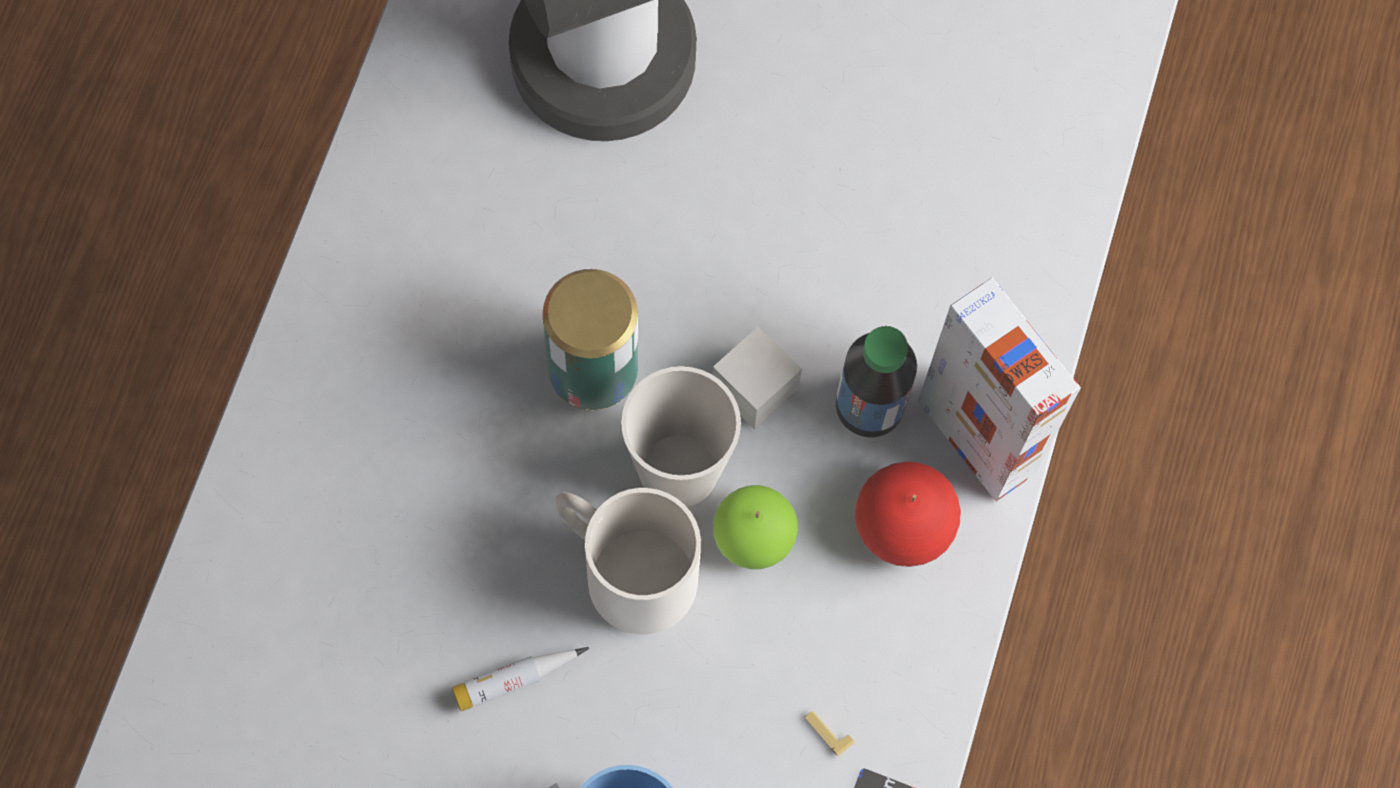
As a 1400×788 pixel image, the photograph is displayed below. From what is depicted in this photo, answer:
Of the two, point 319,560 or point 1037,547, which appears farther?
point 1037,547

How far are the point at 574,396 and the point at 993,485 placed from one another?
0.309 meters

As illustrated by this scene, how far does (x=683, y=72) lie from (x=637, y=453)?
0.306 meters

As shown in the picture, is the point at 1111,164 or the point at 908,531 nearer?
the point at 908,531

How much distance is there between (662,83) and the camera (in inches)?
72.00

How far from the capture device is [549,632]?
1726mm

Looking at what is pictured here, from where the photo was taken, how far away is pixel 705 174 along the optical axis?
6.048 feet

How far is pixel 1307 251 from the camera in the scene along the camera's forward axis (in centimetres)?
285.5

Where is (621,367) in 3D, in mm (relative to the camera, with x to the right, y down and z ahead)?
(-55, -19, 1711)

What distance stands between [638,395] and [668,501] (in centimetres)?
7.7

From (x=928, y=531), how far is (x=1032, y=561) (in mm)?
1059

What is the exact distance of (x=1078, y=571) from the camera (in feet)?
8.930

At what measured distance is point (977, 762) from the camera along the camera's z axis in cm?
264.9

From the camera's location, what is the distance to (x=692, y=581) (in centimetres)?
166.4

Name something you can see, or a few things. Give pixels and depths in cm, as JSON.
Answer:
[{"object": "hex key", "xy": [828, 735], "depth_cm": 170.0}, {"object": "block", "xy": [758, 376], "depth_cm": 174.4}]

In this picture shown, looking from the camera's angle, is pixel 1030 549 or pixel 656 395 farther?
pixel 1030 549

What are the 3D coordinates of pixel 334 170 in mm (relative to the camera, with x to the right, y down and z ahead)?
(-277, -169, 1837)

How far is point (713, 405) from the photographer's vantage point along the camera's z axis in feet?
5.588
